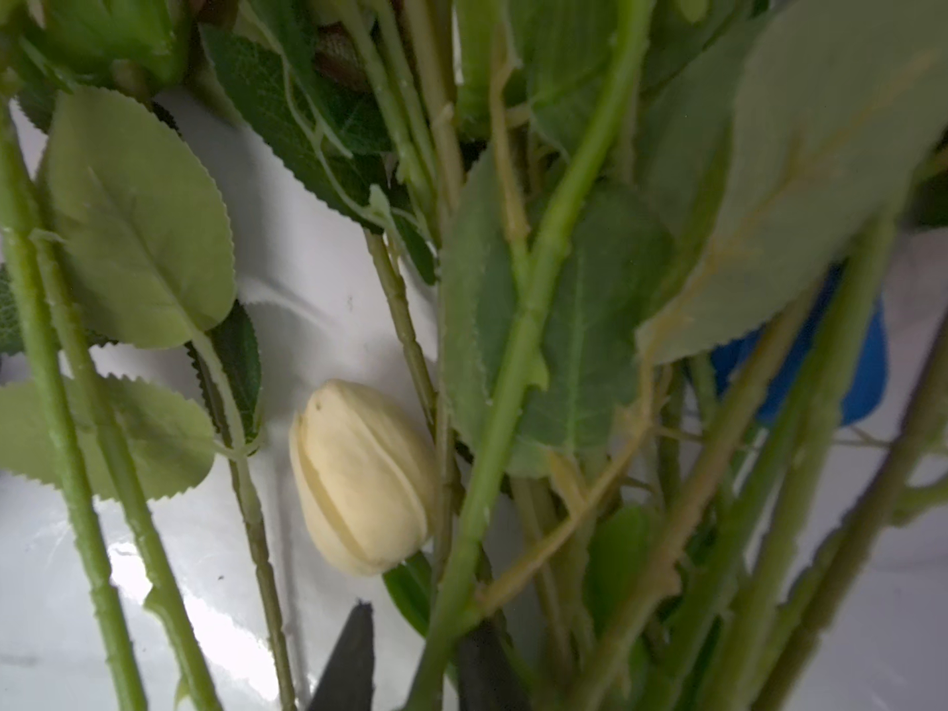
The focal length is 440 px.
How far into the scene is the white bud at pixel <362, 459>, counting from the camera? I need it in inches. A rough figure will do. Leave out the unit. 4
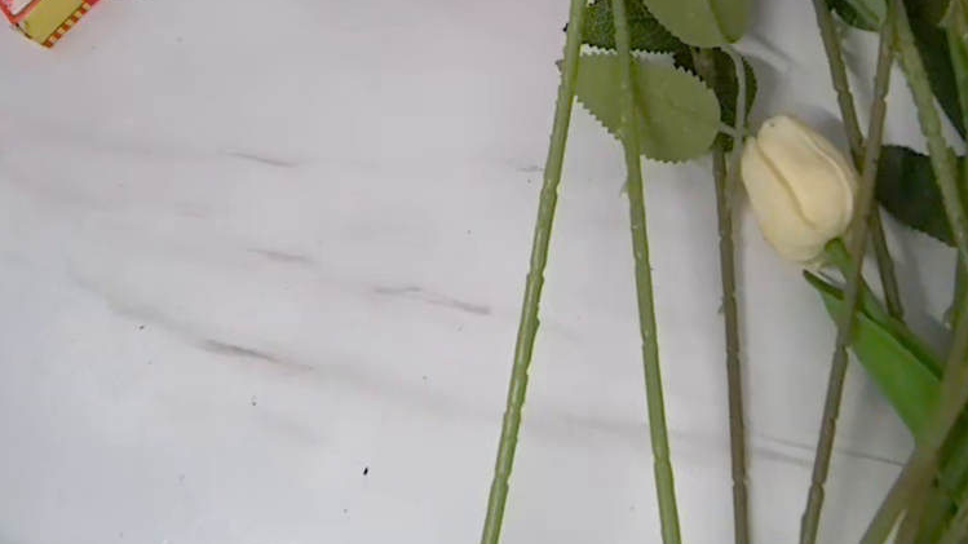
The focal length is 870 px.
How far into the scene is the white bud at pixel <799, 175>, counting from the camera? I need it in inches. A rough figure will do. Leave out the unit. 10
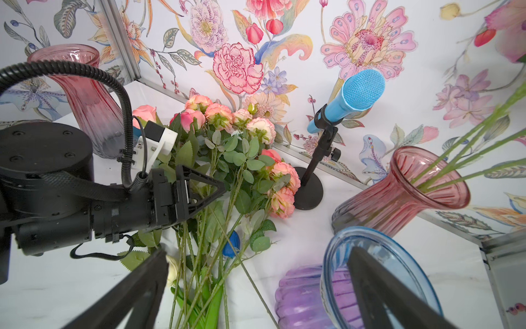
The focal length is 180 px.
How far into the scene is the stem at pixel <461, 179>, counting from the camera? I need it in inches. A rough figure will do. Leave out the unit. 10
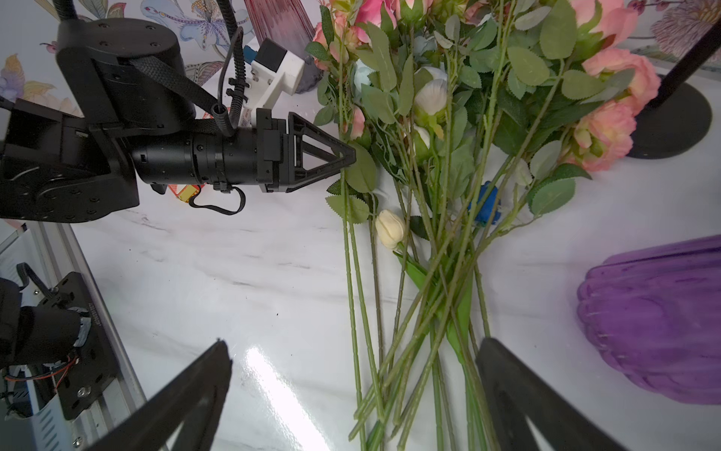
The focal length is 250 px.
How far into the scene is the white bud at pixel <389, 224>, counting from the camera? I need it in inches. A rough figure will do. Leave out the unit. 11
